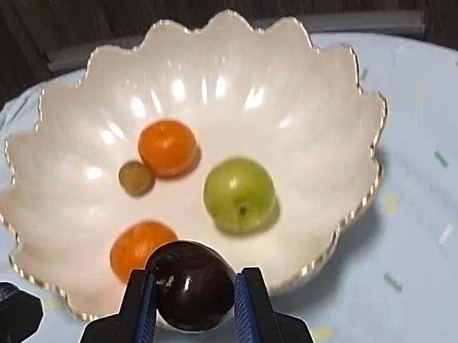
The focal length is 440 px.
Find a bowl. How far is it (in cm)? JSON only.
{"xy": [284, 102], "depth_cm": 35.7}
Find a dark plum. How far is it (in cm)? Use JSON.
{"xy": [193, 275], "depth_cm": 11.7}
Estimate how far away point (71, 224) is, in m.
0.335
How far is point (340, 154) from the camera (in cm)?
29.8
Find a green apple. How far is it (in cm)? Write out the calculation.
Position in the image: (241, 198)
Edge pixels: (230, 158), (248, 232)
Span in pixels = sqrt((248 - 230)^2 + (232 - 158)^2) = 76 px
Real span ≈ 5.1 cm
Depth = focal length * real span / span in pixels = 440 * 5.1 / 76 = 29.5 cm
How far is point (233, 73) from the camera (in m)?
0.381
